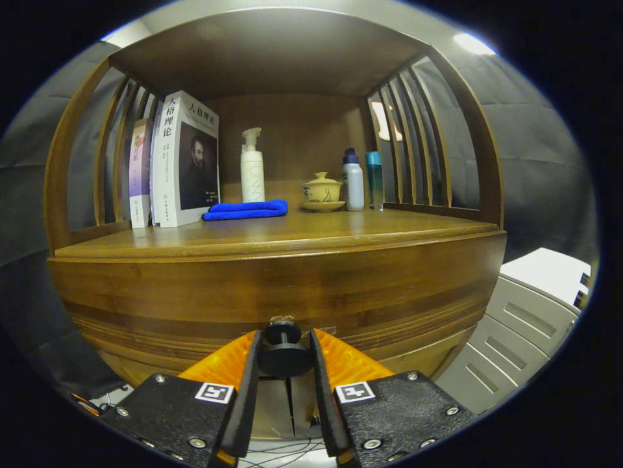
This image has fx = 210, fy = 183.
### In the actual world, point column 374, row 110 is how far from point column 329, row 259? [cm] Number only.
52.3

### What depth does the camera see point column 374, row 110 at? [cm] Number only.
45.0

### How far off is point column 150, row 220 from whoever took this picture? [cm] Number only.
29.2

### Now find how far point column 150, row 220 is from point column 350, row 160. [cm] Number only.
39.1

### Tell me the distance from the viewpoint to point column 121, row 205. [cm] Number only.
24.2

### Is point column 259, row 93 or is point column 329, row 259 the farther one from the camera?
point column 259, row 93

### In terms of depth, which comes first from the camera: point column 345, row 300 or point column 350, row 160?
point column 345, row 300

